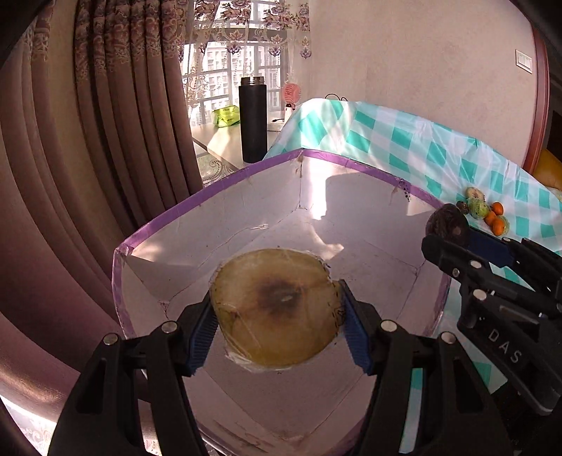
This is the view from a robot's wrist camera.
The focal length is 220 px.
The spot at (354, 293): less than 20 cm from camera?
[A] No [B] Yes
[A] No
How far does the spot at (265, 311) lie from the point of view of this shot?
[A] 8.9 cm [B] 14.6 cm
[A] 8.9 cm
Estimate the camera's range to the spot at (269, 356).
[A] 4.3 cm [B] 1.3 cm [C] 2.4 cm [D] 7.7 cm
[D] 7.7 cm
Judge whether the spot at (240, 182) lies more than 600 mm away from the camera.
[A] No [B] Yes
[A] No
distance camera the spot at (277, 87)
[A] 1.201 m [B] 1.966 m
[A] 1.201 m
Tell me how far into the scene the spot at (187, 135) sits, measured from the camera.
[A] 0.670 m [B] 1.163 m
[A] 0.670 m
